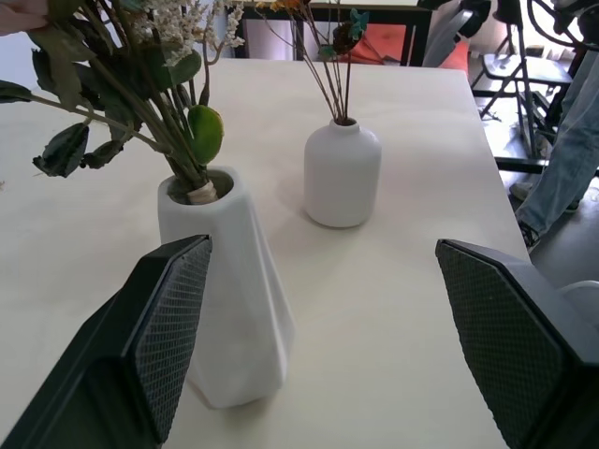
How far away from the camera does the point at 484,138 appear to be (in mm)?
491

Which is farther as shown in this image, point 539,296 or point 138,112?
point 138,112

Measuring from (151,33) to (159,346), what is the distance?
0.118m

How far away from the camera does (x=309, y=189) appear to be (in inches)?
13.12

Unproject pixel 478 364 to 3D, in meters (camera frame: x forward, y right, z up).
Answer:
(0.081, 0.040, -0.031)

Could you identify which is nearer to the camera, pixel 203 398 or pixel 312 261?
pixel 203 398

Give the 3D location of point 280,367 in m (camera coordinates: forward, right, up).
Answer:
(0.216, -0.011, -0.083)

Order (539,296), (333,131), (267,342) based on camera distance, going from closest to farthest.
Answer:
1. (539,296)
2. (267,342)
3. (333,131)

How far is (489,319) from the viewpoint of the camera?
0.076m

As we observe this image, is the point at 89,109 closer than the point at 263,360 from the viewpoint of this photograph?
Yes

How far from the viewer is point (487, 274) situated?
0.078 meters

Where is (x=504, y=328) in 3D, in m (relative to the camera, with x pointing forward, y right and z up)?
(0.071, 0.040, -0.020)

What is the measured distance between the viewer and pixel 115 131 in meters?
0.153

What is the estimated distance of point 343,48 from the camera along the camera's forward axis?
0.277m

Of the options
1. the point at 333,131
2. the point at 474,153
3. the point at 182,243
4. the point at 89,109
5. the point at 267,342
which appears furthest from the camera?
the point at 474,153

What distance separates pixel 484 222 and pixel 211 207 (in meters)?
0.294

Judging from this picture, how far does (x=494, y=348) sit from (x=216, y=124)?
0.135 m

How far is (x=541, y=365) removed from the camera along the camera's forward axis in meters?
0.061

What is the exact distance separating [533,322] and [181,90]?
14.6 cm

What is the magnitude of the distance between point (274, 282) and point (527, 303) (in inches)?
6.02

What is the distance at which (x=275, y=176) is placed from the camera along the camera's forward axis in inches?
16.24

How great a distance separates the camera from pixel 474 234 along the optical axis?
34.5 cm

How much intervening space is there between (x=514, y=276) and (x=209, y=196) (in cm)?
13.3
